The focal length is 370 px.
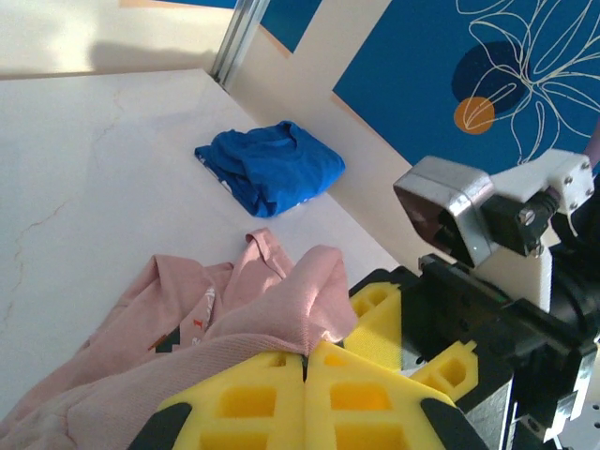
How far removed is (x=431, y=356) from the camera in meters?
0.21

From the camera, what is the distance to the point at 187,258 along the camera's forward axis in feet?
1.52

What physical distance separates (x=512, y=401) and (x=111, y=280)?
38.0 centimetres

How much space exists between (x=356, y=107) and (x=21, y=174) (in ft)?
1.75

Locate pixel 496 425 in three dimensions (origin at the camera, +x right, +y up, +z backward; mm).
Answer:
(77, -78, -143)

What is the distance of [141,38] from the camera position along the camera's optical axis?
24.02 inches

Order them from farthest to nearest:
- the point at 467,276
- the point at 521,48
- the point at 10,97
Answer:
1. the point at 521,48
2. the point at 10,97
3. the point at 467,276

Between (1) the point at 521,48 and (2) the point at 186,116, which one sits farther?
(2) the point at 186,116

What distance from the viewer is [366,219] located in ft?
2.52

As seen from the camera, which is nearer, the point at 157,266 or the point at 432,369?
the point at 432,369

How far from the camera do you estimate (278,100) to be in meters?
0.78

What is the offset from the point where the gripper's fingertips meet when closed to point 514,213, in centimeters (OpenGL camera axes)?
(8.0, 3.9, -4.6)

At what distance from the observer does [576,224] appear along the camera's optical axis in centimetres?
18.8

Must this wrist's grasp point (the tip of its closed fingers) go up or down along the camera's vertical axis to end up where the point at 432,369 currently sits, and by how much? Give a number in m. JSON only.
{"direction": "down", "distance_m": 0.025}

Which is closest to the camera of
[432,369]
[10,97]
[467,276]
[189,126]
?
[432,369]

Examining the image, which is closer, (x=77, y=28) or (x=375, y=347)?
(x=375, y=347)

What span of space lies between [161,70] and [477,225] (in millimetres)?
700

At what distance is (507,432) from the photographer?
156mm

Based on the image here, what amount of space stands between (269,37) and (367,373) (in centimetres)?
78.5

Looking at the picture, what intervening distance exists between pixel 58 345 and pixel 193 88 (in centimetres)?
52.2

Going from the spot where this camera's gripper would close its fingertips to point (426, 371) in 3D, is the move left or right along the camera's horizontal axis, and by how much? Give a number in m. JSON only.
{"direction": "right", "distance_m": 0.050}

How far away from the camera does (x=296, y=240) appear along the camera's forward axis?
584mm

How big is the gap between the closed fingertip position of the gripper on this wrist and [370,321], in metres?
0.10

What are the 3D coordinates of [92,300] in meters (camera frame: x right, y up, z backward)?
(-0.212, -0.078, -0.373)

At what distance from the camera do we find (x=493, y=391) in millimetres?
135

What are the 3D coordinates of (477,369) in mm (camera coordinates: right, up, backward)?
(69, -57, -143)

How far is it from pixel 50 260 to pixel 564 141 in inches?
27.23
